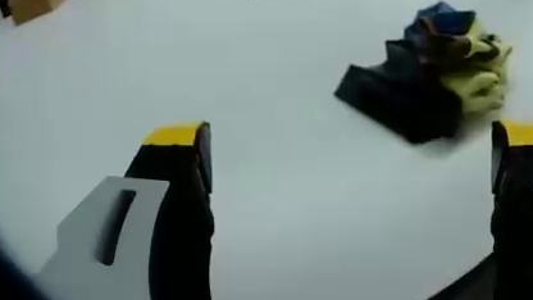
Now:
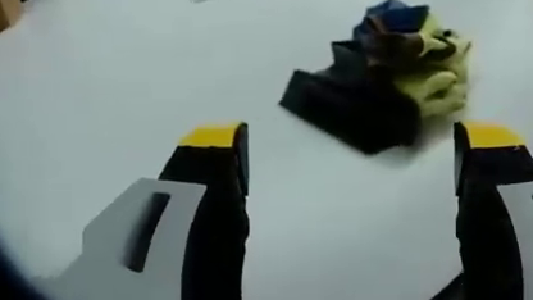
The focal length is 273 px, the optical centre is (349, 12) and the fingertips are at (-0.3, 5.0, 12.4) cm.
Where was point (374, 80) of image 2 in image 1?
[424, 77]
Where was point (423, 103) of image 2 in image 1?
[467, 98]
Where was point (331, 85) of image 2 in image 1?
[385, 80]
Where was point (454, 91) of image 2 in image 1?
[494, 91]
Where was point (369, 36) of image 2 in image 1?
[421, 36]
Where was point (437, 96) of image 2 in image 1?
[480, 94]
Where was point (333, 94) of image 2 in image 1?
[388, 89]
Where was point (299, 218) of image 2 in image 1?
[345, 199]
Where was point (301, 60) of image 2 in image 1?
[350, 56]
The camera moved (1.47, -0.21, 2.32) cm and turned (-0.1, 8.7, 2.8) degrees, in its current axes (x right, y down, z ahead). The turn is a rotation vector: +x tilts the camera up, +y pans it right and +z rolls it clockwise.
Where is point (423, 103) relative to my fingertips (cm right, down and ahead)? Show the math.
Same point in image 1: (467, 98)
Lens distortion: too large to triangulate
Depth by eye: about 22.9 cm
Right of the camera: about 6.6 cm
Down from the camera: about 8.1 cm
Offset = (right, down, depth) - fingertips = (6.6, 8.1, 22.9) - (-0.3, 5.0, 12.4) = (6.9, 3.1, 10.5) cm
Between the fingers? no
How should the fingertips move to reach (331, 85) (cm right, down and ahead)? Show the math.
Same point in image 1: (385, 80)
Lens distortion: too large to triangulate
Depth by eye: about 27.0 cm
Right of the camera: about -1.9 cm
Down from the camera: about 7.4 cm
Offset = (right, down, depth) - fingertips = (-1.9, 7.4, 27.0) - (-0.3, 5.0, 12.4) = (-1.6, 2.4, 14.6) cm
Between the fingers? no
